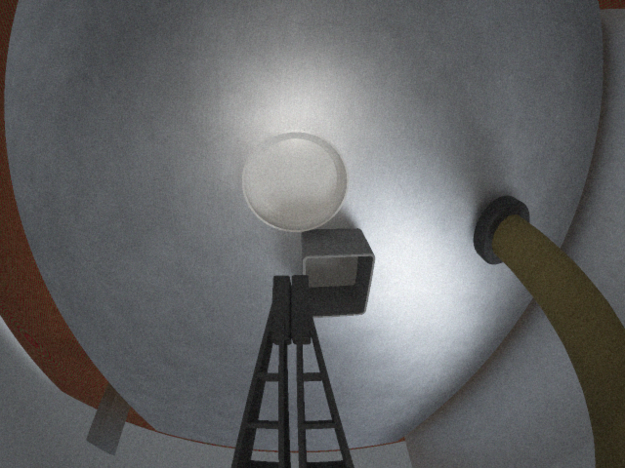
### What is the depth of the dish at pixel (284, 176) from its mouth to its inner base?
12 millimeters.

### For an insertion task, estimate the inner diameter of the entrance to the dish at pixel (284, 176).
87 millimeters.

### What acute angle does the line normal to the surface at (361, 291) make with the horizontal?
1 degree.

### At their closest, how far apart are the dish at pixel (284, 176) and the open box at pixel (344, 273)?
7 millimeters.

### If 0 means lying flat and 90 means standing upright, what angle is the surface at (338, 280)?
1 degree.

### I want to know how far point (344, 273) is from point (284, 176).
123 millimeters.

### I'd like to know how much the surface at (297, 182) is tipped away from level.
0 degrees.

